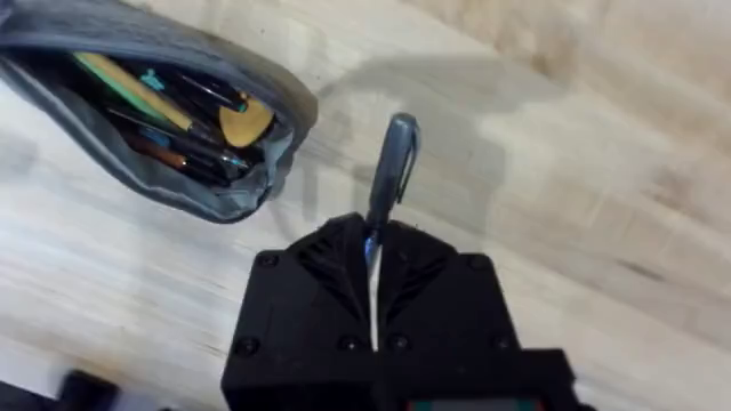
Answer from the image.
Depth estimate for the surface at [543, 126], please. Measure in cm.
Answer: 33.3 cm
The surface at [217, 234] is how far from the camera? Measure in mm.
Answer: 354 mm
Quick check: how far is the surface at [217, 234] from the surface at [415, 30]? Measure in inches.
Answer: 9.0 in
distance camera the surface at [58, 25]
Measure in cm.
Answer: 22.7 cm
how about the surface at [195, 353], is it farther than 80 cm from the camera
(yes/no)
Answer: No
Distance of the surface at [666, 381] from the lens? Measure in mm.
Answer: 399 mm
